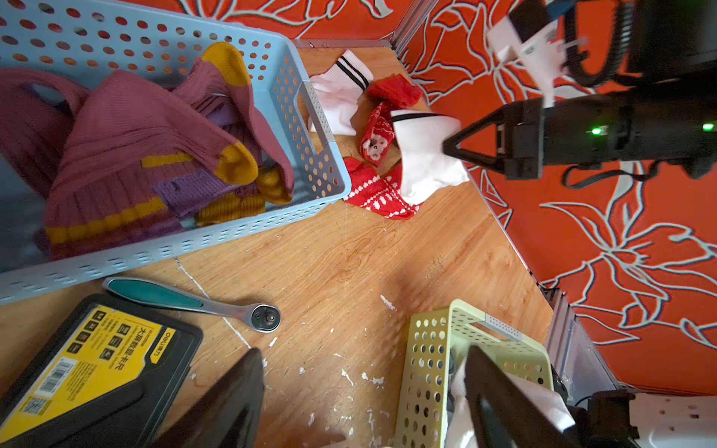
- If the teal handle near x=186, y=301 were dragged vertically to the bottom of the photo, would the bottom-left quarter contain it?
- yes
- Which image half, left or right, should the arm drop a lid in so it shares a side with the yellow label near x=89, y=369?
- left
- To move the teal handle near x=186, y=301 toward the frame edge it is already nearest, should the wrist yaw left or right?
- right
